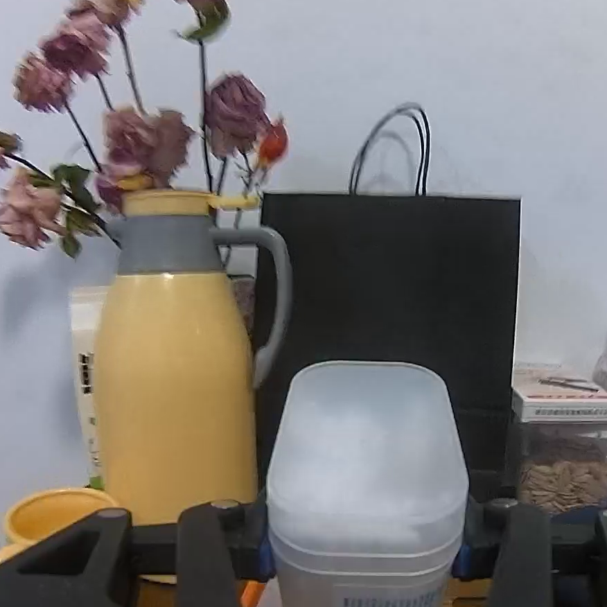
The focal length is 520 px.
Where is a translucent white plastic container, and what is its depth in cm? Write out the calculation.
Position in the image: (368, 446)
Edges: (265, 489), (467, 495)
Size in pixels = sqrt((467 - 265)**2 + (495 - 489)**2) = 202 px
Actual size ~ 4.1 cm
Distance from the camera = focal length * actual size / size in pixels = 520 * 4.1 / 202 = 10.6 cm
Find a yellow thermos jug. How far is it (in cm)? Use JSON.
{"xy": [177, 391], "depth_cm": 35.6}
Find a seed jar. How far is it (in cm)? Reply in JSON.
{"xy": [565, 467], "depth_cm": 47.1}
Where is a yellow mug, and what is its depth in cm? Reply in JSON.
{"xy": [53, 515], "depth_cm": 34.8}
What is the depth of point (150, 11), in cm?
53.5
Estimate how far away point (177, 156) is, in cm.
40.3
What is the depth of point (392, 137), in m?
0.555
